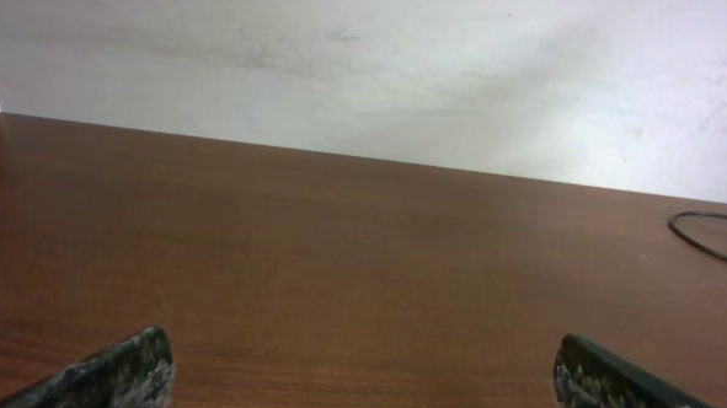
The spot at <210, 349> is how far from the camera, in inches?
It's 11.5 inches away.

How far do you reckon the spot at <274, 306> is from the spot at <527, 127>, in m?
Looks like 0.462 metres.

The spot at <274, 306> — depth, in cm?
Roughly 33.5 centimetres from the viewpoint.

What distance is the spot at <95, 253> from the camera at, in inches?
Roughly 14.4 inches.

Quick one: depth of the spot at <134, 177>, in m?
Its depth is about 0.495 metres.

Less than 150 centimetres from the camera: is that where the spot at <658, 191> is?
yes

